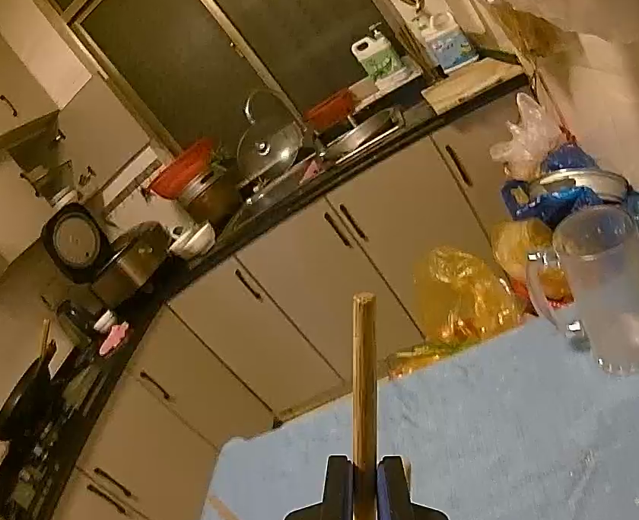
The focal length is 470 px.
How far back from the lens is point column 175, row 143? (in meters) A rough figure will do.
2.01 meters from the camera.

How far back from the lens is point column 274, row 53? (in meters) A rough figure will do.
1.80 meters from the camera.

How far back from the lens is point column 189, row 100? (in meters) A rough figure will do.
1.91 meters from the camera.

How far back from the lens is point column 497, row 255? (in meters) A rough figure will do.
0.86 meters from the camera.

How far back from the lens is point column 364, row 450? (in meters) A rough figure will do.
0.11 meters from the camera.

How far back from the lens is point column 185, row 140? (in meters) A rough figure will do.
2.00 meters from the camera.

